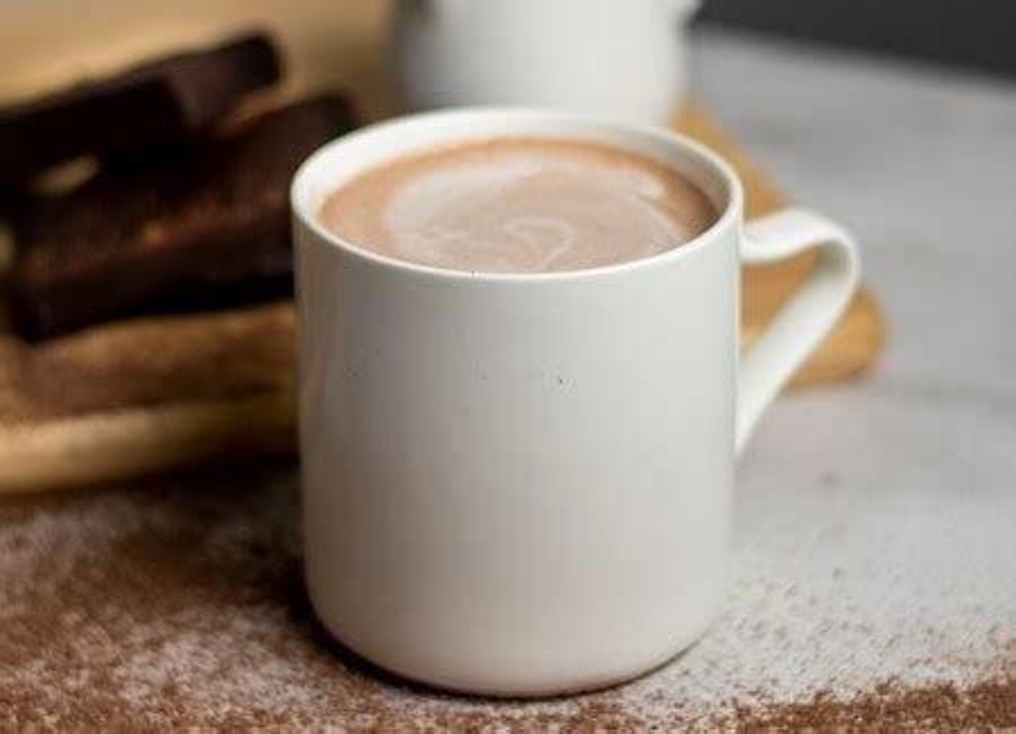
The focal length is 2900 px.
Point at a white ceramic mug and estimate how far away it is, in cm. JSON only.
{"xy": [536, 427], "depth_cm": 51.2}
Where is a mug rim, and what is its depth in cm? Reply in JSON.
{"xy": [524, 129], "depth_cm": 57.1}
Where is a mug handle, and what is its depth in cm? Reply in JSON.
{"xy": [800, 308], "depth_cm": 56.7}
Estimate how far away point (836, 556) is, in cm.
58.6
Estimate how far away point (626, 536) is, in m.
0.526
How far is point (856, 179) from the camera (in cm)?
75.3
